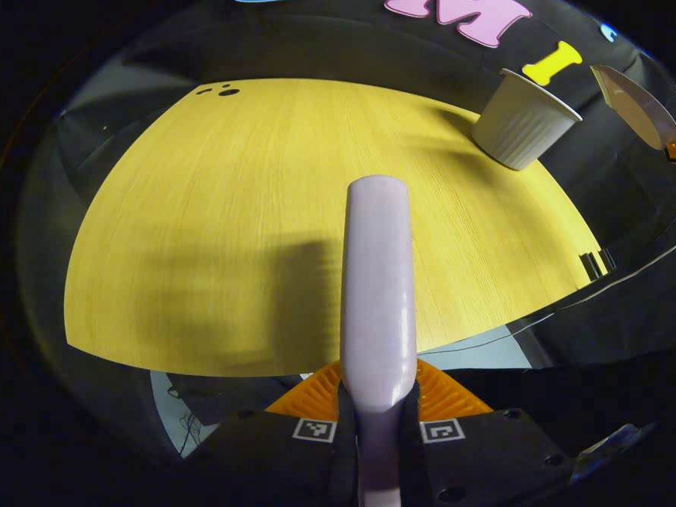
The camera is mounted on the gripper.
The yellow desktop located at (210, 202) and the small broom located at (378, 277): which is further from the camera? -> the yellow desktop
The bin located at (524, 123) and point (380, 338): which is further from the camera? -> the bin located at (524, 123)
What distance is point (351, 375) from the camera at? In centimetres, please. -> 10 centimetres
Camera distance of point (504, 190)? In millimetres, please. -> 374 millimetres
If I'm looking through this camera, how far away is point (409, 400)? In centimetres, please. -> 8 centimetres
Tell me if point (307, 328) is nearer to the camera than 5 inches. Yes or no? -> no
